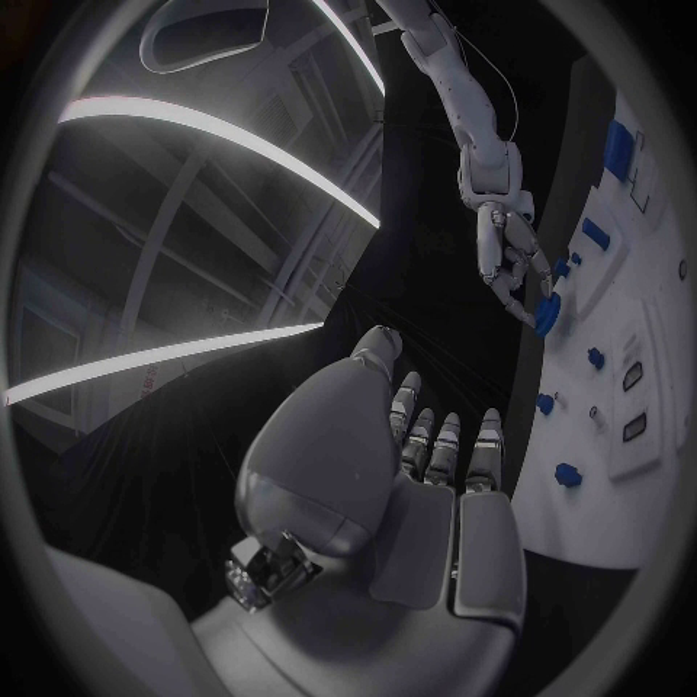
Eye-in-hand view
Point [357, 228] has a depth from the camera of 3.0m.
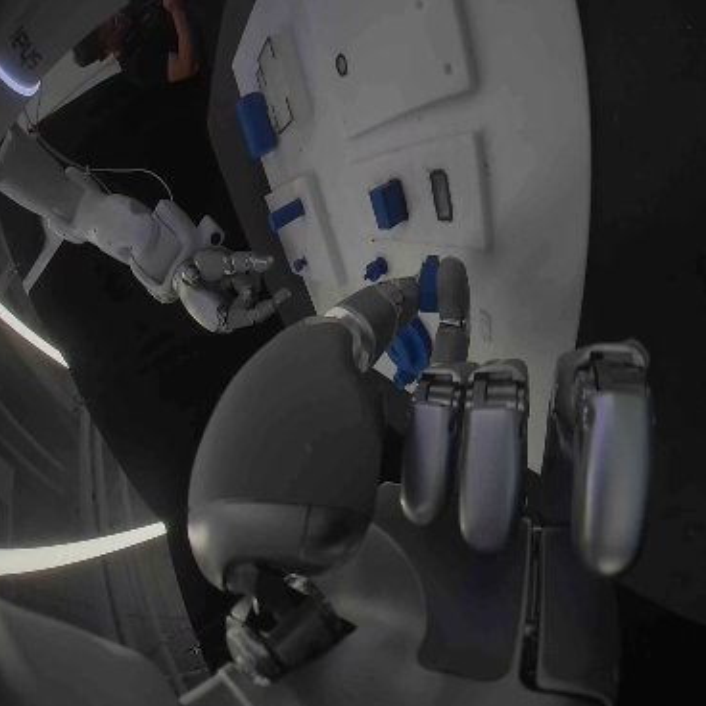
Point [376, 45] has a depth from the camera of 0.1m.
